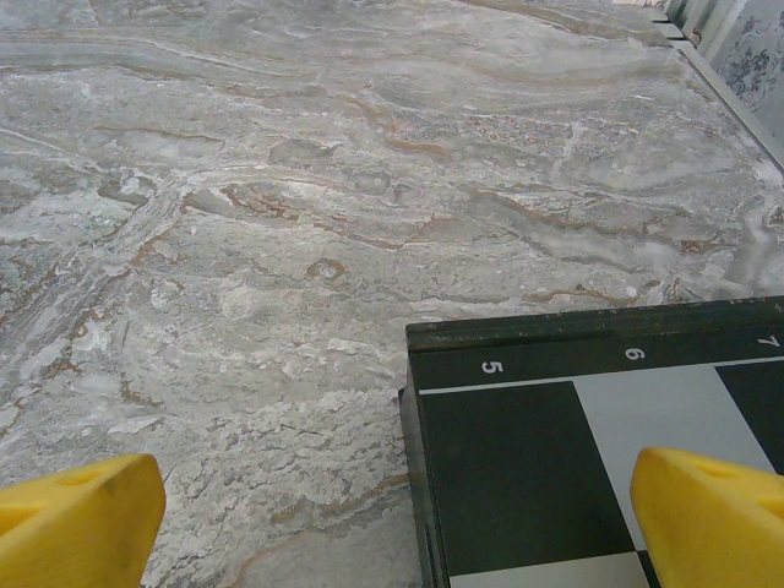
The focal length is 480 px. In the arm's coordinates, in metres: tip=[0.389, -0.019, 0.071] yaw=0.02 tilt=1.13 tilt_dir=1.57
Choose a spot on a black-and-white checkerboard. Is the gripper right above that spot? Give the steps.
Black-and-white checkerboard: at (551, 479)
Spot straight below the gripper: (391, 541)
Gap right in the picture ≈ 0.035 m
Gap up in the picture ≈ 0.004 m
Picture right, in the arm's axes = (cos(yaw), sin(yaw)) = (cos(0.02), sin(0.02)) = (1.000, 0.020)
Picture up, in the arm's axes = (-sin(yaw), cos(yaw)) = (-0.020, 1.000)
Move = gap right × picture right + gap up × picture up = 0.035 × (1.000, 0.020) + 0.004 × (-0.020, 1.000) = (0.035, 0.005) m
Goal = tip + move = (0.389, -0.019) + (0.035, 0.005) = (0.424, -0.014) m
Distance to move = √(0.035² + 0.005²) = 0.035 m
Lined up (within 0.02 m)? 0.035 ≥ 0.02, so no
